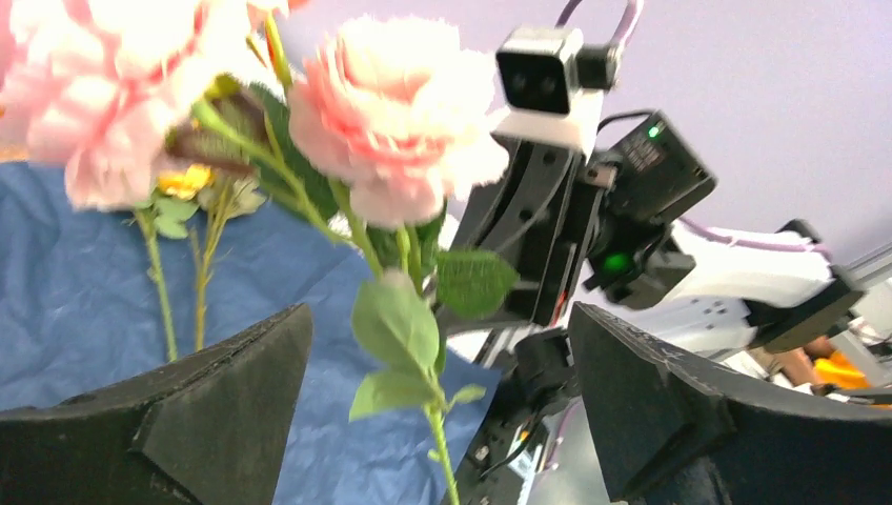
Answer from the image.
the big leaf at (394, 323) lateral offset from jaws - Left 1.9 cm.
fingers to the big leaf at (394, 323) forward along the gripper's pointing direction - 1.4 cm.
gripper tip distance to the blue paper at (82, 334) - 38.9 cm.
